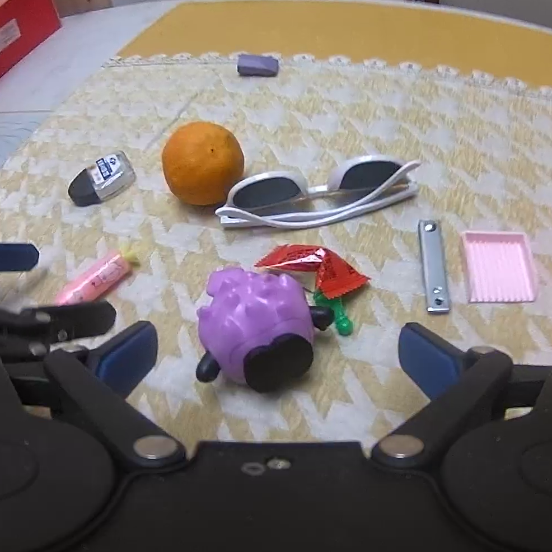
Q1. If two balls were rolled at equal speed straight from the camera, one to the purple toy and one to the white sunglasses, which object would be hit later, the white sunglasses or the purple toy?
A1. the white sunglasses

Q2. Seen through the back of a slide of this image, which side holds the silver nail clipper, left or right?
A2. left

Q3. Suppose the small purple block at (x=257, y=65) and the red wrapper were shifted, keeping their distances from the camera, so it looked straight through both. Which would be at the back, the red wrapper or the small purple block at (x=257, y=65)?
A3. the small purple block

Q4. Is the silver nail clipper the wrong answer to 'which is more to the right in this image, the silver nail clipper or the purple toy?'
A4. no

